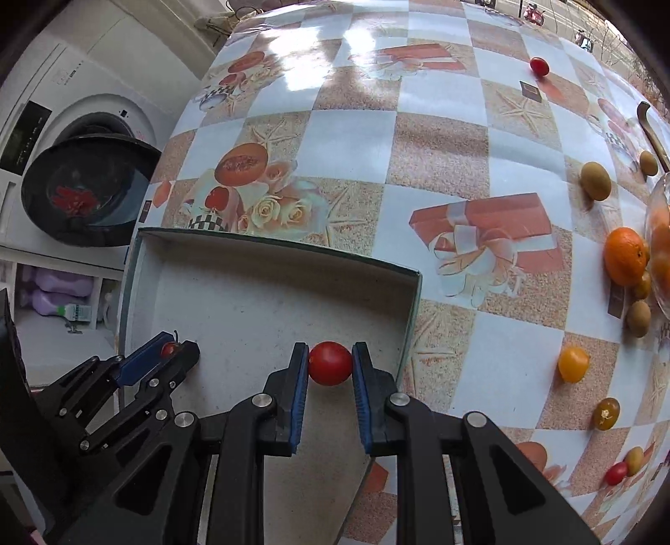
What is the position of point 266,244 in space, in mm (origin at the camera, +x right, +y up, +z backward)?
(-32, 22, -131)

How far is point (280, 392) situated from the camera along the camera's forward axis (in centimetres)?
8.4

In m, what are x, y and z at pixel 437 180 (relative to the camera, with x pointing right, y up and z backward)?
(0.066, 0.064, -0.137)

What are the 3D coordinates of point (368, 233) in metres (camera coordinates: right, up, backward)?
(0.023, 0.031, -0.147)

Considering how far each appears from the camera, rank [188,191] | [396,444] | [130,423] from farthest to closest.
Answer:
[188,191]
[130,423]
[396,444]

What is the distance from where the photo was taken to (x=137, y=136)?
583 millimetres

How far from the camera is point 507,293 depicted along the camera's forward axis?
0.120 metres

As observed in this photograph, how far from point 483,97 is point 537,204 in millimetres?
94

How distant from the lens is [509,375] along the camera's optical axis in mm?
114

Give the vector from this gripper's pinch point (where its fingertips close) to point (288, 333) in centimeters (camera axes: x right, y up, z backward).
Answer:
(-2.5, 0.9, -2.2)

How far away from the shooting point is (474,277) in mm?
127

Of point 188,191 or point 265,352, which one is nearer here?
point 265,352

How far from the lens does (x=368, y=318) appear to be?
5.51 inches

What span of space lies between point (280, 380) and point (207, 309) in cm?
10.8

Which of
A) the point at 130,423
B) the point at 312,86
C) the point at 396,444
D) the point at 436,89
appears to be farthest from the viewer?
the point at 312,86

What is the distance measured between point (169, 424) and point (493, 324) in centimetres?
15.5

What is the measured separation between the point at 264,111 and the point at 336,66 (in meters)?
0.079

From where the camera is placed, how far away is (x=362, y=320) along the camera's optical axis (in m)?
0.141

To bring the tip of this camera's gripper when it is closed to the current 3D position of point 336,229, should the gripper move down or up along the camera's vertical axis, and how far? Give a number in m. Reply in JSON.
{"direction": "up", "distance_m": 0.071}

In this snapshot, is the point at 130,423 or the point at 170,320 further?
the point at 170,320

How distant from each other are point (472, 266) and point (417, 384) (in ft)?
0.238

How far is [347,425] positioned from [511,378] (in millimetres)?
101

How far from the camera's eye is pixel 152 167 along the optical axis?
393 mm

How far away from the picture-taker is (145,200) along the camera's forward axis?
223mm

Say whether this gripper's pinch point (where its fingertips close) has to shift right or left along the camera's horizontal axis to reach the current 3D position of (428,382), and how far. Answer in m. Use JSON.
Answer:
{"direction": "right", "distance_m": 0.054}

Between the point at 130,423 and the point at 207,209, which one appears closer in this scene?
the point at 130,423

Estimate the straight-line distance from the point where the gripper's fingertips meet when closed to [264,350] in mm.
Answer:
48
